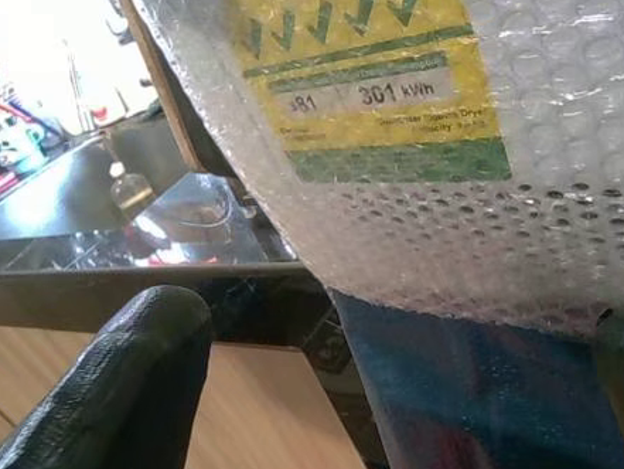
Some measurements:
Could you check if the spot at pixel (518, 156) is closer to the camera than 8 cm? Answer: No
Could you check if the spot at pixel (411, 6) is closer to the camera than 20 cm? Answer: Yes
Could you check if the spot at pixel (535, 29) is closer to the camera than 6.5 cm? Answer: No
Could you check if the spot at pixel (360, 183) is closer to the camera than 10 cm? Answer: No
Could you check if the spot at pixel (620, 53) is closer to the camera than 20 cm? Answer: Yes
Could you check if the spot at pixel (555, 277) is closer to the camera than 34 cm? Answer: Yes
